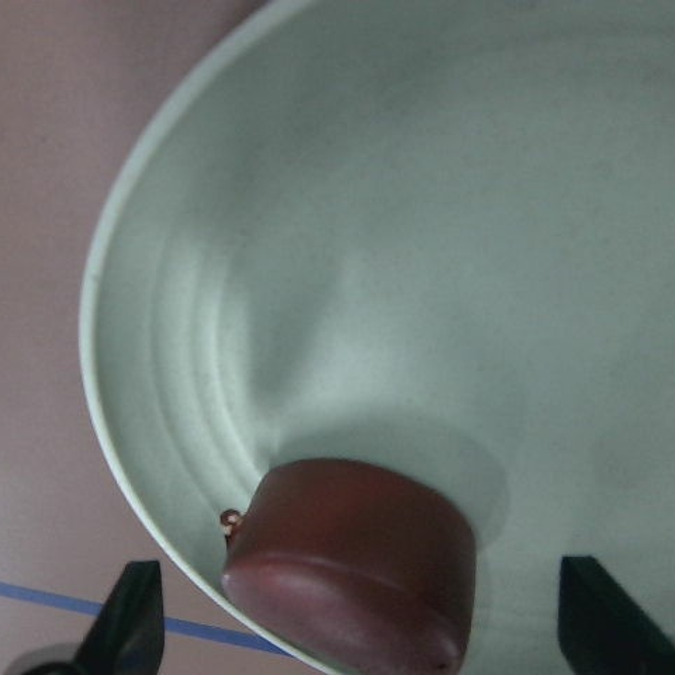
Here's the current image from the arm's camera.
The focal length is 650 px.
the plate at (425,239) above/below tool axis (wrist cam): up by 3.2 inches
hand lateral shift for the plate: right by 0.4 inches
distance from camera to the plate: 5.1 inches
